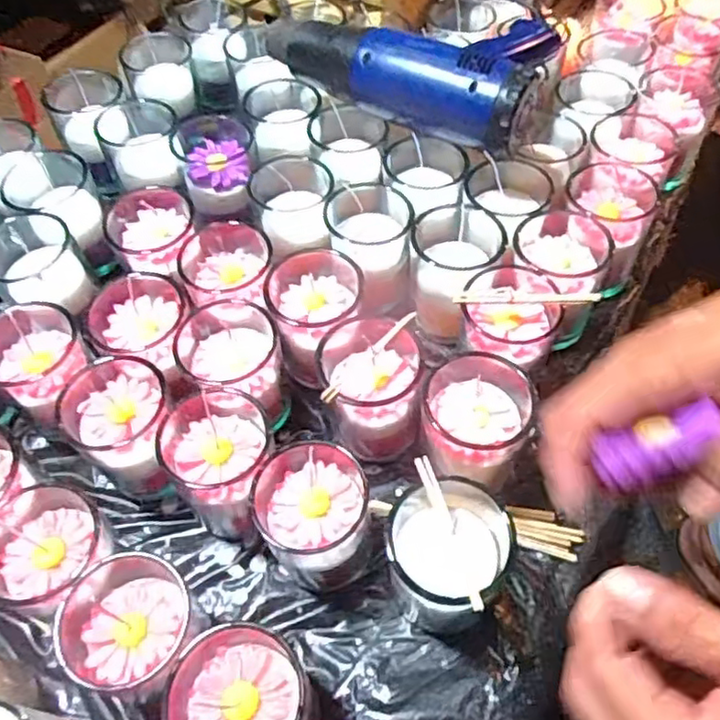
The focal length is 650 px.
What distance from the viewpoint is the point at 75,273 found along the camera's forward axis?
0.527 m

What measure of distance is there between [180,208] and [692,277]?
1291mm

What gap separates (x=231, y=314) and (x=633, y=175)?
1.162ft

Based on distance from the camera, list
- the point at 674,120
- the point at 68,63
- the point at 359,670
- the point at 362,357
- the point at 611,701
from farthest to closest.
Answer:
the point at 68,63
the point at 674,120
the point at 362,357
the point at 359,670
the point at 611,701

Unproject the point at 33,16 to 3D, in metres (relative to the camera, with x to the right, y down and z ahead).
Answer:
(-0.772, -0.811, 1.536)

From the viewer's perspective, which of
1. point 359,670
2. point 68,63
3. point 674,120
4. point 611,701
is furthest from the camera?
point 68,63

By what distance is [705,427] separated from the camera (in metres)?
0.259

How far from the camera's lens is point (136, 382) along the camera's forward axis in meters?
0.454

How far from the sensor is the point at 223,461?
41.6 cm

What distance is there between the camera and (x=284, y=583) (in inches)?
17.57

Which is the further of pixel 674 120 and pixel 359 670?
pixel 674 120

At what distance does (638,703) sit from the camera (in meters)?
0.242

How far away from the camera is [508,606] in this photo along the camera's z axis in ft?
1.415

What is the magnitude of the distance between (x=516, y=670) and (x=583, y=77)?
0.528m

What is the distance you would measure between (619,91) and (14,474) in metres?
0.605

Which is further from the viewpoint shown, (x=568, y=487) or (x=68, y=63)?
(x=68, y=63)

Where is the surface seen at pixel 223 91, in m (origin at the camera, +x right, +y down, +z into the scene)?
(-0.152, -0.298, 0.719)

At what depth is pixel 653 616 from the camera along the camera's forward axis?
241 millimetres

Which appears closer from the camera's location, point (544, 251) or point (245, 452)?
point (245, 452)

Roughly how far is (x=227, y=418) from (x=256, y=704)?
0.588 ft

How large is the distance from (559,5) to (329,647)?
793mm

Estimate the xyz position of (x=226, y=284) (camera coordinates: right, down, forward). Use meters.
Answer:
(-0.103, -0.059, 0.504)

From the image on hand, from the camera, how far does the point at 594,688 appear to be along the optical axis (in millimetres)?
259
